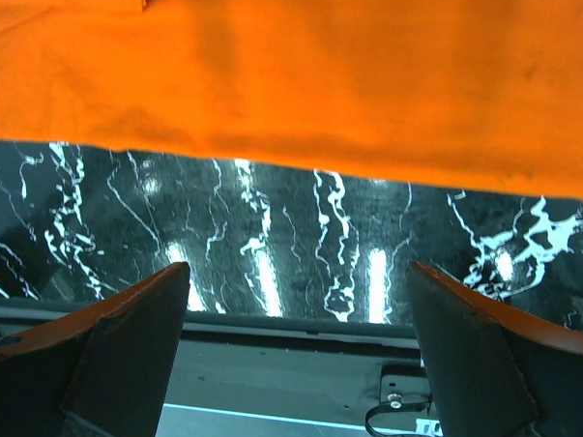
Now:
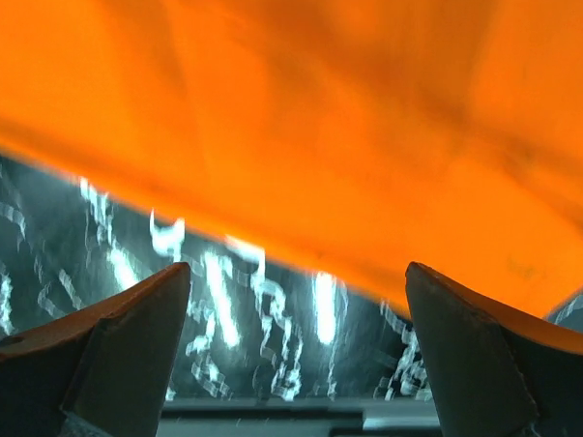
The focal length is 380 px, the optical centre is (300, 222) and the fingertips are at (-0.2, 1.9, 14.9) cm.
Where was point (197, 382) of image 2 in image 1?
[251, 290]
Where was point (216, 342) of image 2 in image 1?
[270, 245]
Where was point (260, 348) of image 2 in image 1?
[314, 256]
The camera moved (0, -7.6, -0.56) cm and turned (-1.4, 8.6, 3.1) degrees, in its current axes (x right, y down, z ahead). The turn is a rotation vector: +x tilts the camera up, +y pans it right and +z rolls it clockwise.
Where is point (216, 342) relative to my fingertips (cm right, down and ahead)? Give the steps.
Same point in image 1: (270, 245)
Lens distortion: small
With the camera's turn undone = (270, 245) rotated by (1.4, -8.6, -3.1) degrees = (213, 239)
Parallax in y = 239 - 342 = -103 px
Pixels from centre = 239 - 222 = 17 px
Depth = (focal length * move down - pixels from centre * move ahead) / parallax = (380 * (-7.6) - 17 * (-0.56)) / (-103) = (-2888 - (-9.52)) / (-103) = -2878.48 / (-103) = 27.9 cm
Right of the camera = (x - centre x) * depth / focal length = (216 - 300) * 27.9 / 380 = -6.2 cm
Down from the camera = (y - centre y) * depth / focal length = (342 - 222) * 27.9 / 380 = 8.8 cm
From the fingertips = (right, down, depth) - fingertips = (-6.2, 8.8, 27.9) - (-0.2, 1.9, 14.9) = (-6.0, 6.9, 13.0) cm
If I closed now, would that point be between the fingertips? no
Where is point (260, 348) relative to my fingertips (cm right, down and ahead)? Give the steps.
Same point in image 1: (314, 256)
Lens distortion: small
With the camera's turn undone = (314, 256) rotated by (1.4, -8.6, -3.1) degrees = (258, 248)
Parallax in y = 248 - 348 = -100 px
Pixels from centre = 248 - 222 = 26 px
Depth = (focal length * move down - pixels from centre * move ahead) / parallax = (380 * (-7.6) - 26 * (-0.56)) / (-100) = (-2888 - (-14.56)) / (-100) = -2873.44 / (-100) = 28.7 cm
Right of the camera = (x - centre x) * depth / focal length = (260 - 300) * 28.7 / 380 = -3.0 cm
Down from the camera = (y - centre y) * depth / focal length = (348 - 222) * 28.7 / 380 = 9.5 cm
From the fingertips = (right, down, depth) - fingertips = (-3.0, 9.5, 28.7) - (-0.2, 1.9, 14.9) = (-2.8, 7.6, 13.8) cm
If I closed now, would that point be between the fingertips? no
